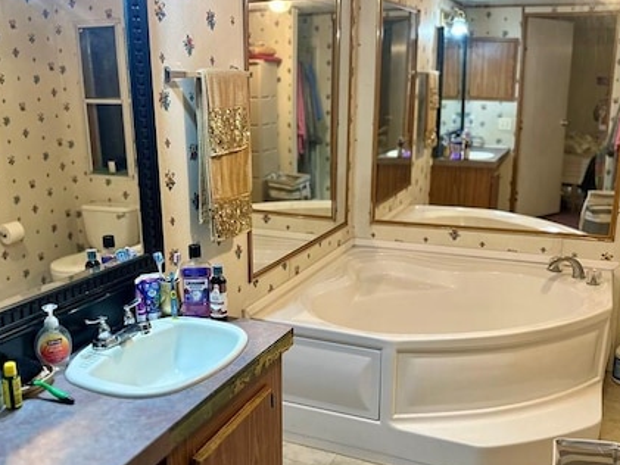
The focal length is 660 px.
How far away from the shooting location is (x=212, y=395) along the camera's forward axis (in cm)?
161

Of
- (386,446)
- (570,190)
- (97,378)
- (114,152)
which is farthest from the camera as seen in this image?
(570,190)

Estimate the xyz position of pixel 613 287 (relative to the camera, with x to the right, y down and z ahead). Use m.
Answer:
(1.53, 0.28, 3.42)

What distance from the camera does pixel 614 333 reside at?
3.61 metres

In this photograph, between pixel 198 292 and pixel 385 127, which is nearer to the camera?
pixel 198 292

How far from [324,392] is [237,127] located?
3.92 feet

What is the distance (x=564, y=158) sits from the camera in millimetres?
3735

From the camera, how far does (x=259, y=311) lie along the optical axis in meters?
2.87

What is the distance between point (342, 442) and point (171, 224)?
1267mm

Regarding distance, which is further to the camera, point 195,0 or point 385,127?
point 385,127

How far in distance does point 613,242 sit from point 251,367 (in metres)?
2.51

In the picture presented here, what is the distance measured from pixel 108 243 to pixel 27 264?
312 mm

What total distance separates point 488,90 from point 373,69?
688 millimetres

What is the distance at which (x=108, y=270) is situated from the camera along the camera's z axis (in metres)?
1.99

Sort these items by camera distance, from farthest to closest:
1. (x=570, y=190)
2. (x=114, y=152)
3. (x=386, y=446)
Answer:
1. (x=570, y=190)
2. (x=386, y=446)
3. (x=114, y=152)

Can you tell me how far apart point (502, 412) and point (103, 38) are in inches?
84.3

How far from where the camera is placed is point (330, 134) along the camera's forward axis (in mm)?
3668

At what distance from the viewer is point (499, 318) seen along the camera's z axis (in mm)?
3651

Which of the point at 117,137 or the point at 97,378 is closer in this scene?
the point at 97,378

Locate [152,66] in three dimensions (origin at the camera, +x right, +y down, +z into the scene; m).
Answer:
(-0.51, -0.53, 2.11)

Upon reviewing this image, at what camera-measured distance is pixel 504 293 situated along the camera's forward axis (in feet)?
12.0

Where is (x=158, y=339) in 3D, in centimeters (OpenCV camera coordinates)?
(-47, 33, 199)

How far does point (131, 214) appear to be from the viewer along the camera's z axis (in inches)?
82.7
